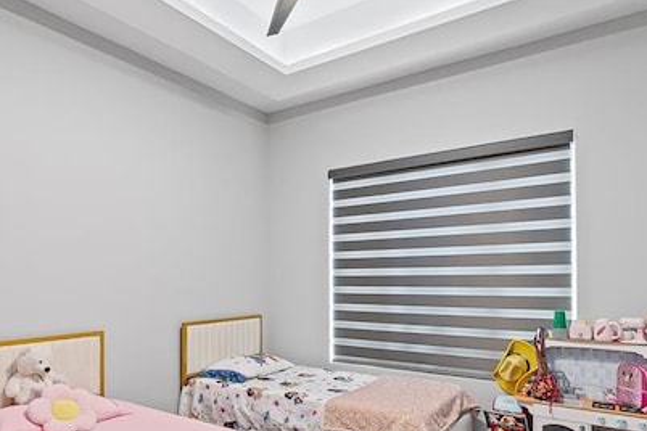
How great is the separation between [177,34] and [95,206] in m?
1.34

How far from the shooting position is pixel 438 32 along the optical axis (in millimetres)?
3612

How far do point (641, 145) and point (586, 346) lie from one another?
1.35m

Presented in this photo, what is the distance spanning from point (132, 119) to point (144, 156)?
0.28 meters

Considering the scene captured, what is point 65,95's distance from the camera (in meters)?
3.19

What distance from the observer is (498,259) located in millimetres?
3696

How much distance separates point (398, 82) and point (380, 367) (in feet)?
8.07

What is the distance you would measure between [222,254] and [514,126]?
103 inches

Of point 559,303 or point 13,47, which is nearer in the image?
point 13,47

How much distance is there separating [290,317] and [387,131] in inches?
77.7

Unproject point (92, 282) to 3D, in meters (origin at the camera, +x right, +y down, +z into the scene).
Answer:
(-1.60, 0.46, 3.22)

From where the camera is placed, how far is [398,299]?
413 cm

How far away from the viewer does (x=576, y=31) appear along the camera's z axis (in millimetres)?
3590

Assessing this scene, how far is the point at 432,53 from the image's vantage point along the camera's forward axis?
3.81 metres

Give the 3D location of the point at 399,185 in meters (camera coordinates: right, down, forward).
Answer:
(0.64, -0.24, 4.22)

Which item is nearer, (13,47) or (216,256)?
(13,47)

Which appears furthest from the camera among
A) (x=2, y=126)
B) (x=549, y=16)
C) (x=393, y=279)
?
(x=393, y=279)

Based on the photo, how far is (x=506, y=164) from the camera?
12.3 feet

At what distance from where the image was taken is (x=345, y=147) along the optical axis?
4543 millimetres

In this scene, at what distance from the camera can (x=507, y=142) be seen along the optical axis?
12.2 ft

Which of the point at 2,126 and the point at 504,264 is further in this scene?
the point at 504,264

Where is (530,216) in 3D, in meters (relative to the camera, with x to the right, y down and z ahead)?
(1.49, 0.02, 3.61)

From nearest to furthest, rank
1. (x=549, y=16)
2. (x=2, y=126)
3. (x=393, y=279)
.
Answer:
(x=2, y=126) < (x=549, y=16) < (x=393, y=279)
